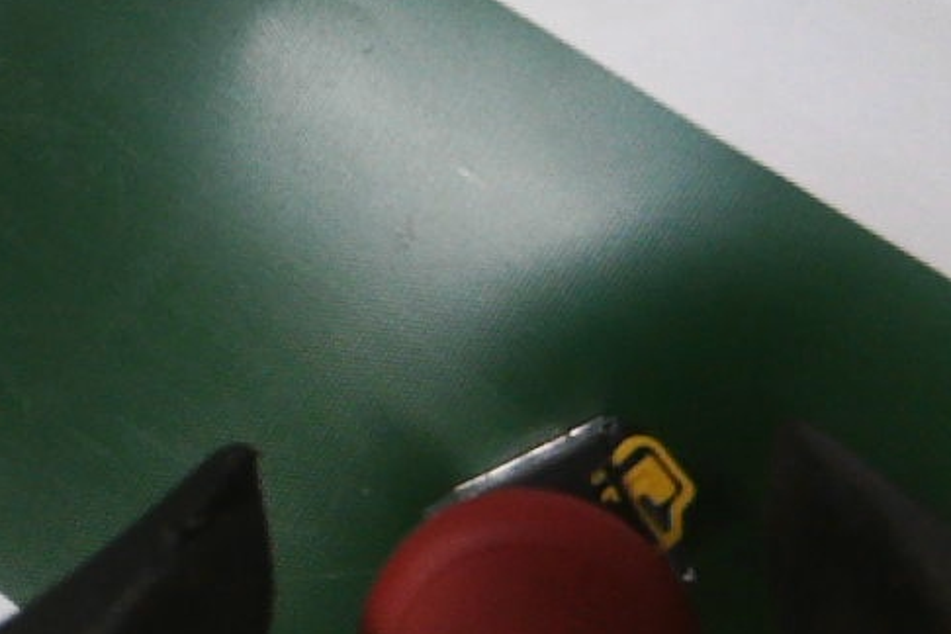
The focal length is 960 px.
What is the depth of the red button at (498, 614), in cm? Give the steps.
Real size ≈ 3.7 cm
Edges: (366, 614), (693, 614)
Size in pixels = 693 − 366 = 327 px
Depth = focal length × real size / size in pixels = 960 × 3.7 / 327 = 10.9 cm
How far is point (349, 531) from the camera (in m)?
0.179
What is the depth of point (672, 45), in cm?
24.7
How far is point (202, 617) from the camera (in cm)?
9.1
